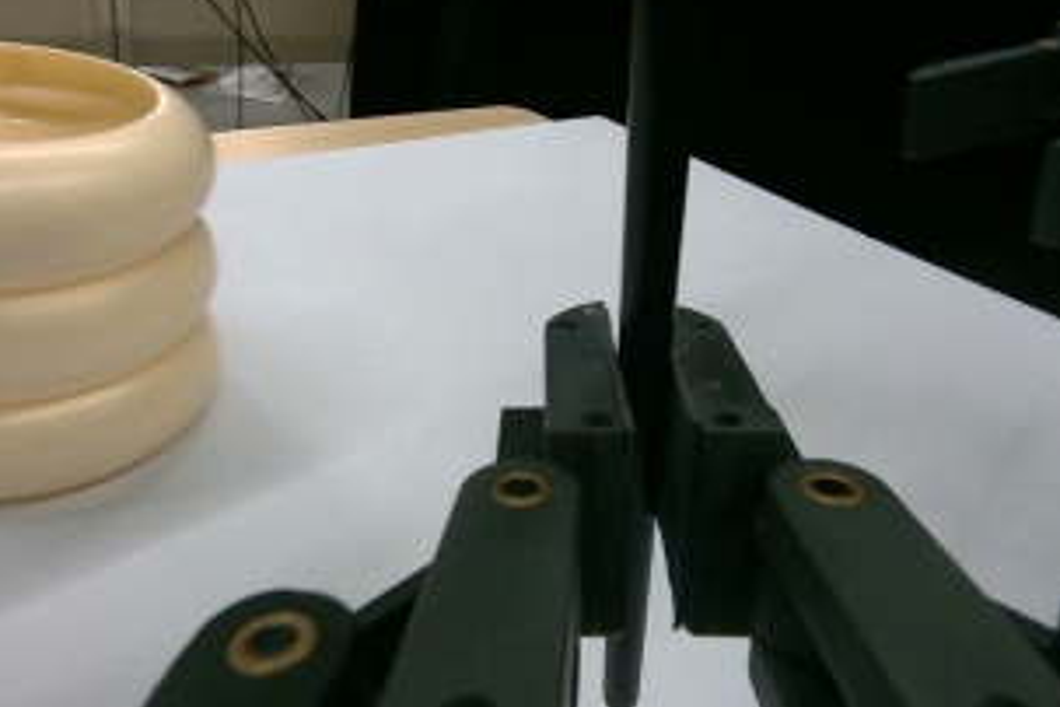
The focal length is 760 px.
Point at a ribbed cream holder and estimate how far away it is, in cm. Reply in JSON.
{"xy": [22, 355], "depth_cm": 17.9}
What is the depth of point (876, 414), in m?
0.333
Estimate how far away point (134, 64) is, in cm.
156.6
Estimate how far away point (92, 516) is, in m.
0.206
